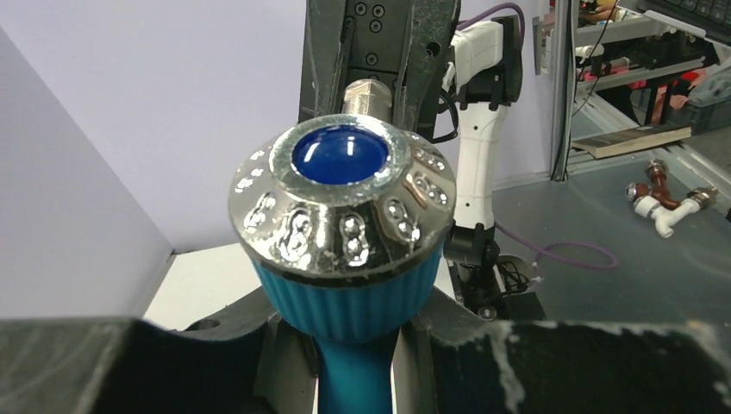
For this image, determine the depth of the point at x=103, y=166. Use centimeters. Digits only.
87.2

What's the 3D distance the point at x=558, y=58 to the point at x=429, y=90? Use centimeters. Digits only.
64.2

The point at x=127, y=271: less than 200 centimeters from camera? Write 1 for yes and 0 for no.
1

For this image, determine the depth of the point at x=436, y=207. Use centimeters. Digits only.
6.1

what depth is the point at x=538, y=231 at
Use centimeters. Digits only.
75.5

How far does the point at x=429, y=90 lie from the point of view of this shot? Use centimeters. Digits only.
18.9

